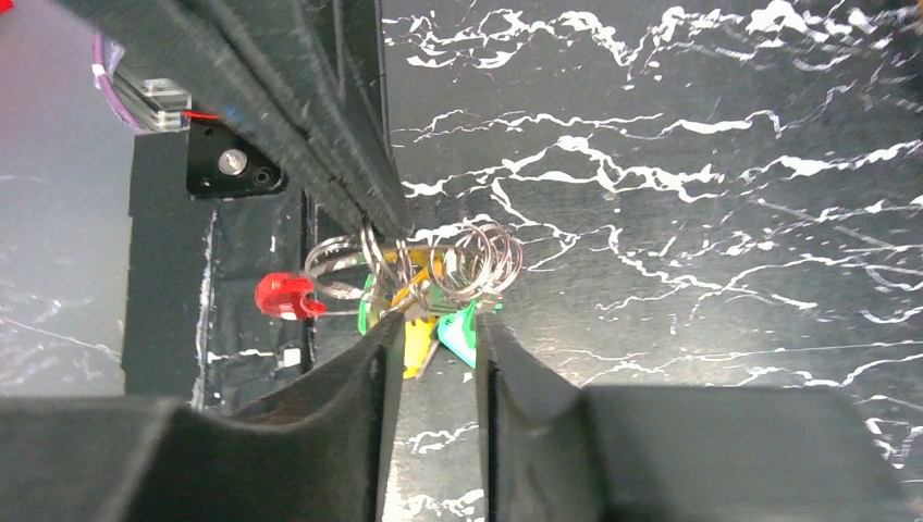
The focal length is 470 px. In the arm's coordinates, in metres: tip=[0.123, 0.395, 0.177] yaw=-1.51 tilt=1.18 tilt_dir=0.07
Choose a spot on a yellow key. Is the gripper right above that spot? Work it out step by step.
Yellow key: pixel (418, 353)
Going straight down, the gripper lands at: (454, 367)
Error right in the picture ≈ -0.022 m
Error up in the picture ≈ 0.006 m
Picture right, in the arm's axes = (cos(yaw), sin(yaw)) = (cos(-1.51), sin(-1.51)) = (0.061, -0.998)
Picture up, in the arm's axes = (-sin(yaw), cos(yaw)) = (0.998, 0.061)
Move = error right * picture right + error up * picture up = -0.022 * (0.061, -0.998) + 0.006 * (0.998, 0.061) = (0.005, 0.022) m
New position = tip + move = (0.123, 0.395) + (0.005, 0.022) = (0.128, 0.417) m
Length of the move = sqrt(0.005^2 + 0.022^2) = 0.023 m
Lined up (within 0.02 m)? 0.023 >= 0.02, so no
